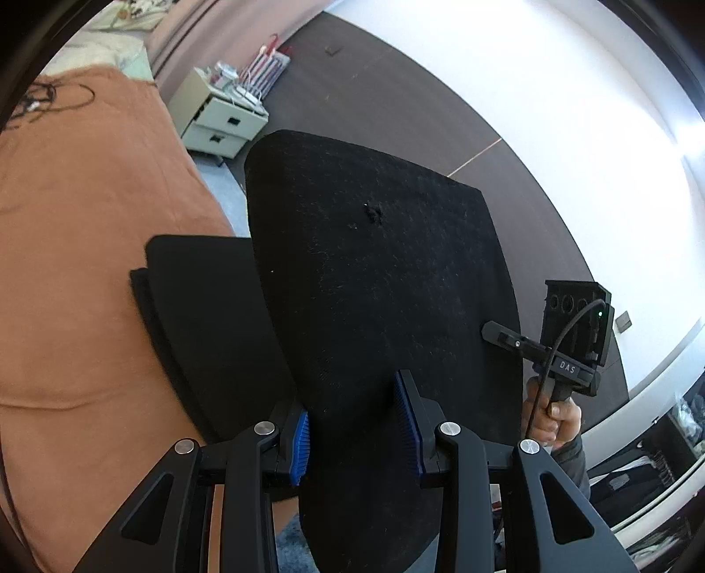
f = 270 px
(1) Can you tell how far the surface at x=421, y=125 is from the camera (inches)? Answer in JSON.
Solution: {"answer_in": 35.2}
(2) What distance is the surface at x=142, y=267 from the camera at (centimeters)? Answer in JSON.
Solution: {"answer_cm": 22.9}
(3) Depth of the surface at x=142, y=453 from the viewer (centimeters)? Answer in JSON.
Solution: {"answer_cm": 14.5}
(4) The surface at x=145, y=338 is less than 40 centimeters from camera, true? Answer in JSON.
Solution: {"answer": true}
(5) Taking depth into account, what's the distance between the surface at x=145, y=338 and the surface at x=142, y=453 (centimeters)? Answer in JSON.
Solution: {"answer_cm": 10.8}
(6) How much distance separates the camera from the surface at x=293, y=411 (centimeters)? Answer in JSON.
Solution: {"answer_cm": 9.1}
